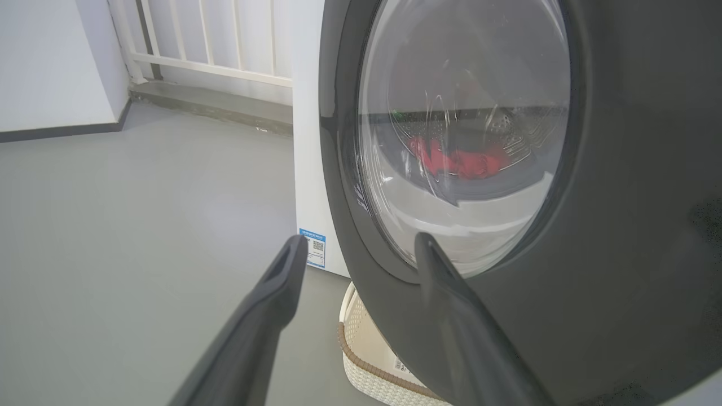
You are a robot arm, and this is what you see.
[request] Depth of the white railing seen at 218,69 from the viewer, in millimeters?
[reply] about 1312 millimeters
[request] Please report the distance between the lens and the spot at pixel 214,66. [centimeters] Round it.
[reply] about 131 centimeters
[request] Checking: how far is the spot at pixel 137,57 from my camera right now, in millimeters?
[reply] about 1350 millimeters
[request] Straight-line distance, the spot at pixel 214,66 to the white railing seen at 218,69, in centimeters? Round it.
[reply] about 3 centimeters
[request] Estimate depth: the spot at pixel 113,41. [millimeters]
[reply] about 1260 millimeters
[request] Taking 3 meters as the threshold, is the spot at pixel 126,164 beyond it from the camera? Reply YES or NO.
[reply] NO
